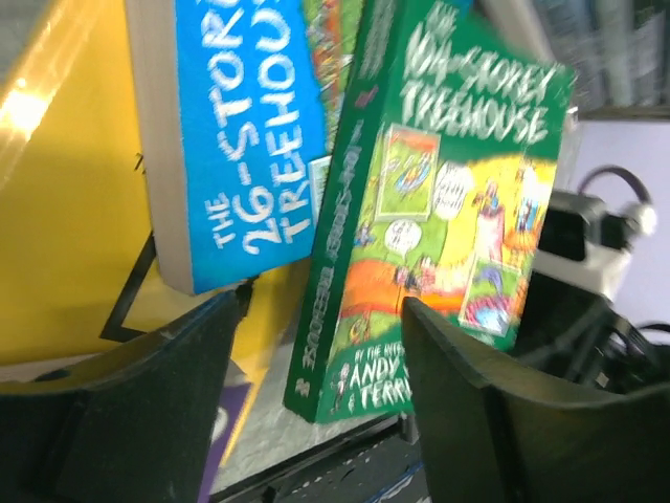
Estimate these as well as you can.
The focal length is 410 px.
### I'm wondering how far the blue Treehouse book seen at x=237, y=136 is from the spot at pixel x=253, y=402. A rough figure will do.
16 centimeters

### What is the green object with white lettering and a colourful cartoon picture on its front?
A book, The 104-Storey Treehouse

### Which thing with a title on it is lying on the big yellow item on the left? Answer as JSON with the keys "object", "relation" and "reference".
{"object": "blue 26-Storey Treehouse book", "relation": "on", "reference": "big yellow item"}

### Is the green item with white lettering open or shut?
Shut

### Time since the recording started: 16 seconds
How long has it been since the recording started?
16 seconds

